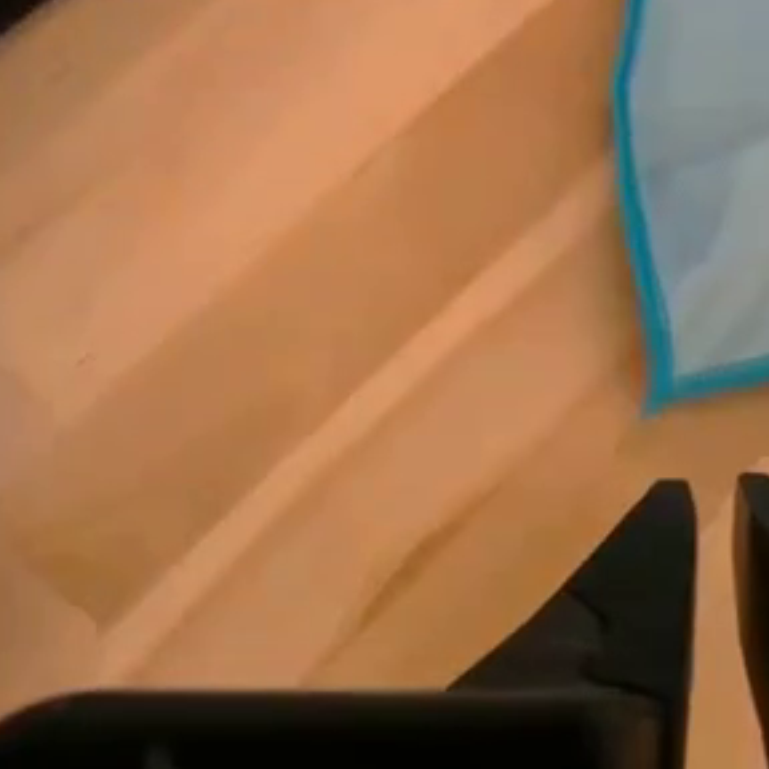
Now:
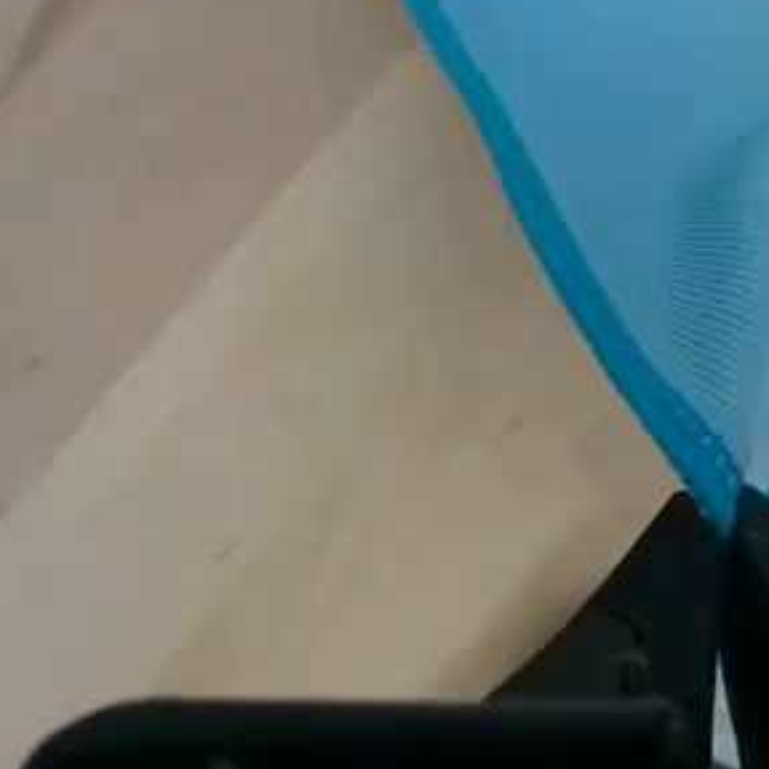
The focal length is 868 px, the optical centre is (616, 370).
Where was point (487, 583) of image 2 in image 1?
out of view
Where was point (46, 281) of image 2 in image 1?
out of view
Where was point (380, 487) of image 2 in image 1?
out of view
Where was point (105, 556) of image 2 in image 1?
out of view
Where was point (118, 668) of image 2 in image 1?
out of view
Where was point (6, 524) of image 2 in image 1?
out of view
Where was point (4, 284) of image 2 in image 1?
out of view
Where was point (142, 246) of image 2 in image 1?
hidden
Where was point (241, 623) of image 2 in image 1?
out of view
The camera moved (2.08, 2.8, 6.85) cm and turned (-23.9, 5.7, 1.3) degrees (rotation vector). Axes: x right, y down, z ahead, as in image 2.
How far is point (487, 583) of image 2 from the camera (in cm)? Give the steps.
Match in image 1: out of view, so can't triangulate
Depth ≈ 20.0 cm
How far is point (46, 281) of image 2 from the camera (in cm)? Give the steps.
Match in image 1: out of view, so can't triangulate
Depth ≈ 16.7 cm
